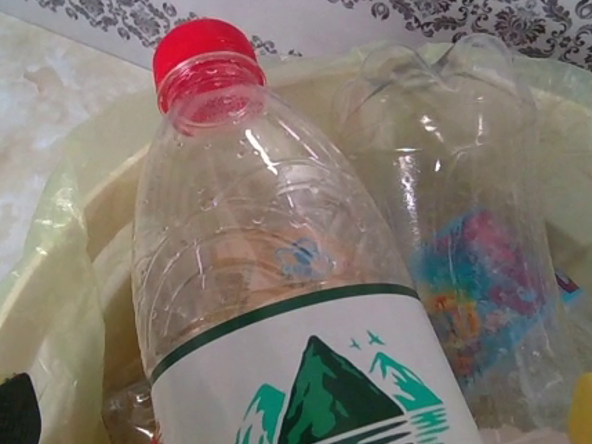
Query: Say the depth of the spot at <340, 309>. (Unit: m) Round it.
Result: 0.10 metres
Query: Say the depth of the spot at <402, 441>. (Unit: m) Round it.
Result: 0.09 metres
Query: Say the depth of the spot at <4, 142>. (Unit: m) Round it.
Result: 0.51 metres
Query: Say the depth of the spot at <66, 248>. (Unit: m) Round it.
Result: 0.16 metres
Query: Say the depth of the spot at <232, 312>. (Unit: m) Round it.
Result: 0.11 metres
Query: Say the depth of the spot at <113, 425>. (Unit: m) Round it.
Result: 0.20 metres
